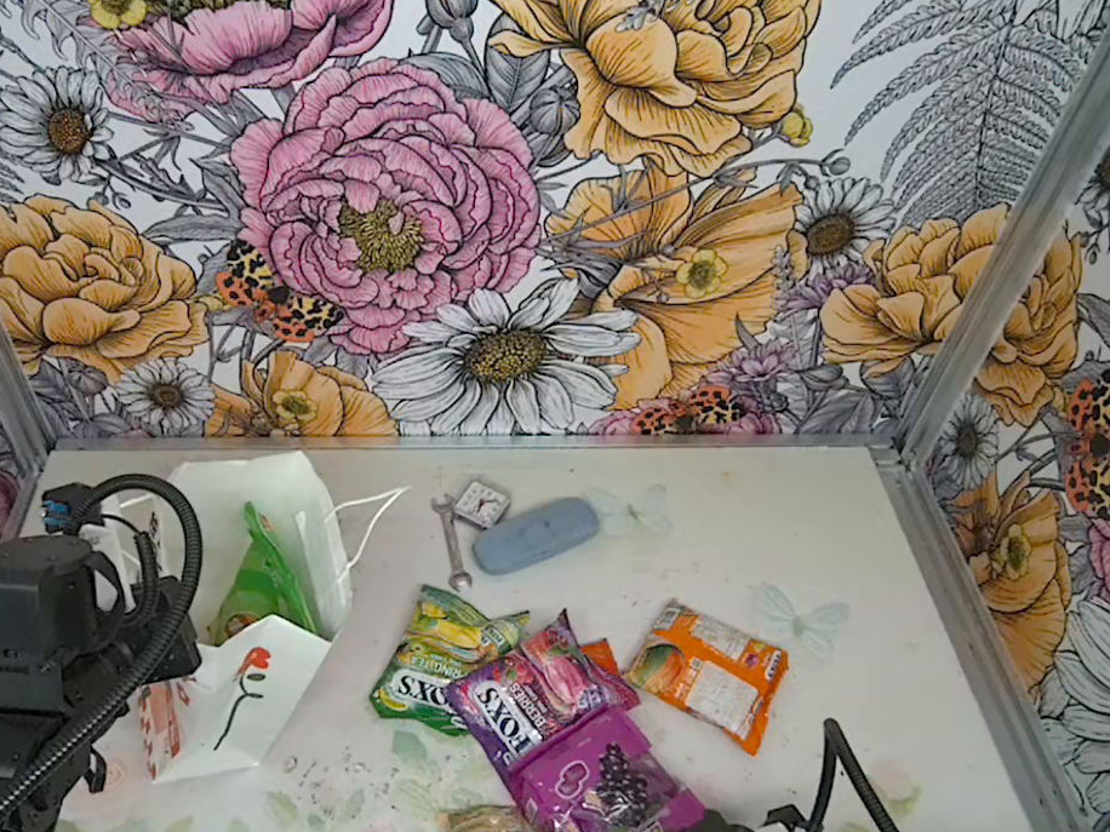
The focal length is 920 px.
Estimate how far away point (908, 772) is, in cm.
94.6
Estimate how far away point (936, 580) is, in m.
1.131
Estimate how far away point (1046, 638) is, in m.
1.023
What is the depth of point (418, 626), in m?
1.011
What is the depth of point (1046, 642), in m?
1.026
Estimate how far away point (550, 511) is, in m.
1.146
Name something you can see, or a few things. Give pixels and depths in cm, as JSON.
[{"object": "small square clock", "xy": [482, 505], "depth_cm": 114.0}, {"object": "blue grey glasses case", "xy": [536, 535], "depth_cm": 110.3}, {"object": "silver wrench", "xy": [445, 508], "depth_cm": 115.6}]
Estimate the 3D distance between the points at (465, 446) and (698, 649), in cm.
43.5
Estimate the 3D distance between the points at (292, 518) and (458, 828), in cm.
33.5
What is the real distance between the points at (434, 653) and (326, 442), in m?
0.407
